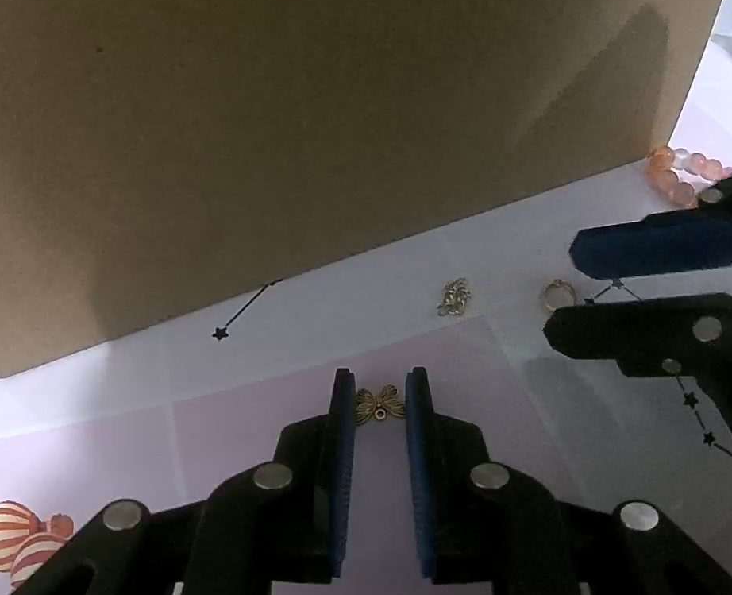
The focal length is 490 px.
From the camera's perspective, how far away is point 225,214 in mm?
125

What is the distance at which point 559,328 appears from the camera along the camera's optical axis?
0.123 meters

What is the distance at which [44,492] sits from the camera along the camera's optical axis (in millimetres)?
113

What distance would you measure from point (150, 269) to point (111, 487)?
6.3 cm

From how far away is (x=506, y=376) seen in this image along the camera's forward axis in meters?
0.136

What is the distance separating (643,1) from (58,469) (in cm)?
23.2

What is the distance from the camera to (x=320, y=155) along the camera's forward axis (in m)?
0.123

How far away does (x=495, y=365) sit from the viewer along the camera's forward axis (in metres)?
0.138

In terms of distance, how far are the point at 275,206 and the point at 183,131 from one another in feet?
0.120

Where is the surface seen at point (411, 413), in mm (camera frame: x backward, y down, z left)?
(-107, 26, -10)

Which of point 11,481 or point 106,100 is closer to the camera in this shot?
point 106,100

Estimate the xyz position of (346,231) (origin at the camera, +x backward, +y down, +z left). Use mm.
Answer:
(-152, -21, 6)

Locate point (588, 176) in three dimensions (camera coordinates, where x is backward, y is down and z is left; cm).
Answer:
(-18.6, -5.0, -9.3)

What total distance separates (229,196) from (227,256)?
2.3cm

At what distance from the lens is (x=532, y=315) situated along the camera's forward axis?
0.485ft

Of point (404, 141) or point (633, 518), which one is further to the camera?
point (404, 141)

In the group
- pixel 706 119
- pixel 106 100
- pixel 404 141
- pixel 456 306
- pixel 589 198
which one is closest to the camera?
pixel 106 100

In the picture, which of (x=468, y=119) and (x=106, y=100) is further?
(x=468, y=119)

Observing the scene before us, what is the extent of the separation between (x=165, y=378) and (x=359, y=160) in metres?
0.086

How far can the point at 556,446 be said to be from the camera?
123 mm

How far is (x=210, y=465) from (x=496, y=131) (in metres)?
0.129

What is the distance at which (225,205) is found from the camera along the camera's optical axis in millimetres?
123

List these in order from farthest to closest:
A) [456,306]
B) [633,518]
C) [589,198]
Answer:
[589,198] > [456,306] > [633,518]
